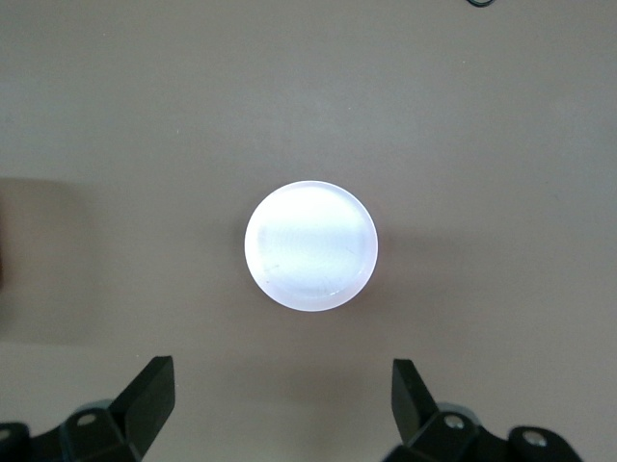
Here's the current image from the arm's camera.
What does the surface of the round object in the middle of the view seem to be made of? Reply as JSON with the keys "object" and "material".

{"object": "round white object", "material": "smooth, glossy material, possibly plastic or ceramic"}

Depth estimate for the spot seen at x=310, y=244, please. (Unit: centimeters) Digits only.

53.2

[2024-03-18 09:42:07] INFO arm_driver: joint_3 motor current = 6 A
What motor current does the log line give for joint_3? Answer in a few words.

6 A

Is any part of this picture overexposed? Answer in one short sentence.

Yes, the middle of the round white object is so bright that it looks washed out.

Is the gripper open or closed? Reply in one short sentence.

The gripper is open, with its two fingers well apart.

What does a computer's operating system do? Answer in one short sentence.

It manages the computer's hardware and lets other programs run on it.

